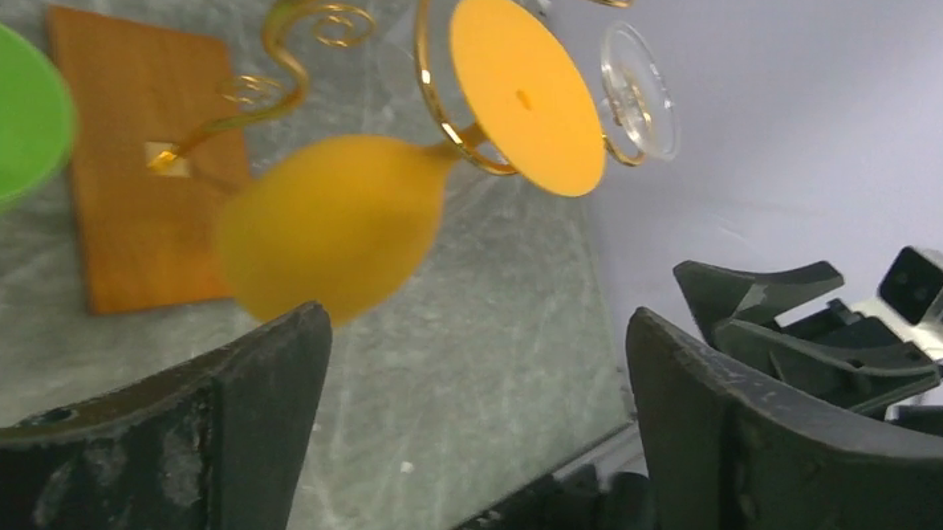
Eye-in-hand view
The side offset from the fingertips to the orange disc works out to 1.3 cm right.
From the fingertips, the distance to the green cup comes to 25.8 cm.
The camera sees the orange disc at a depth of 19.0 cm.
